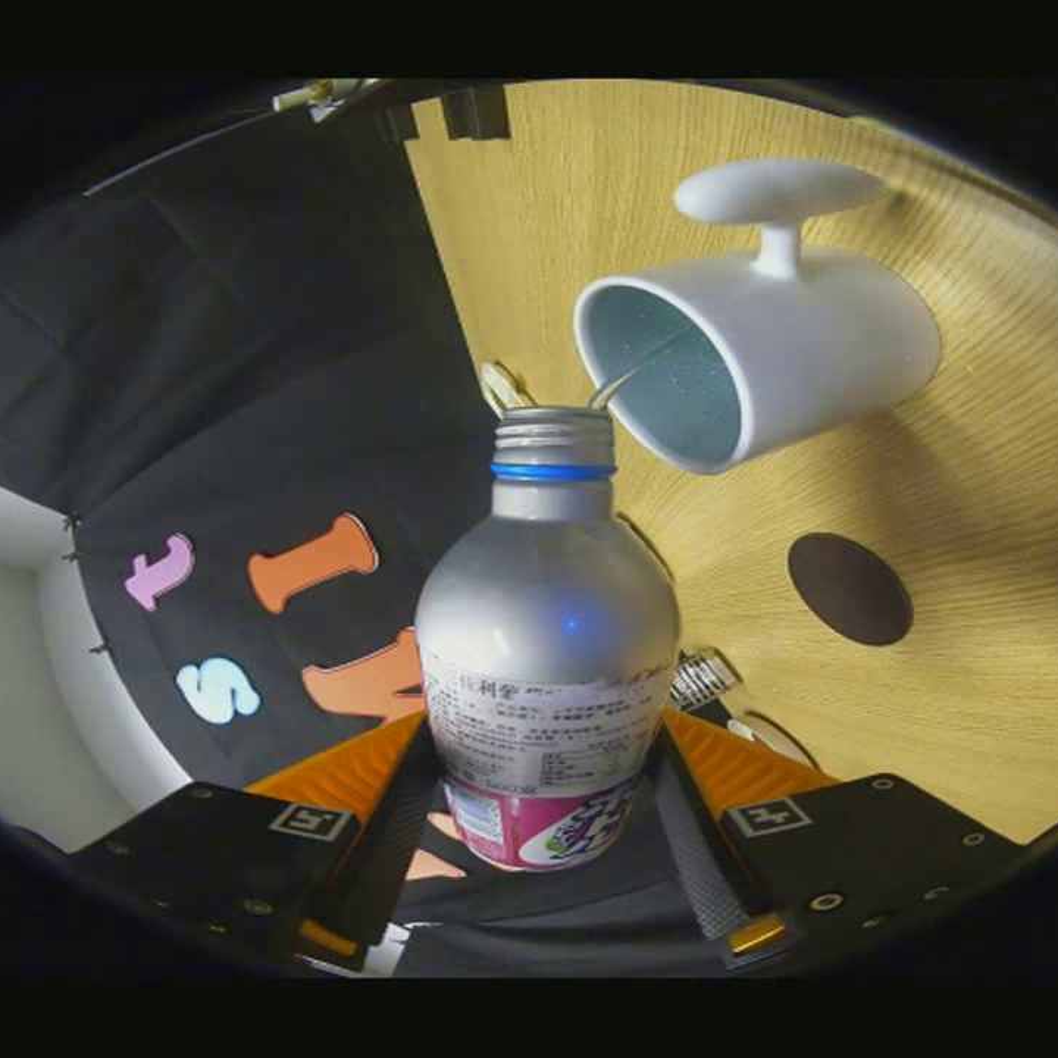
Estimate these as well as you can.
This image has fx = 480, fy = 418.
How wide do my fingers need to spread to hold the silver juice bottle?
approximately 5.7 cm

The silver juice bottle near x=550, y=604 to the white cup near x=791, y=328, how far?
approximately 8.0 cm

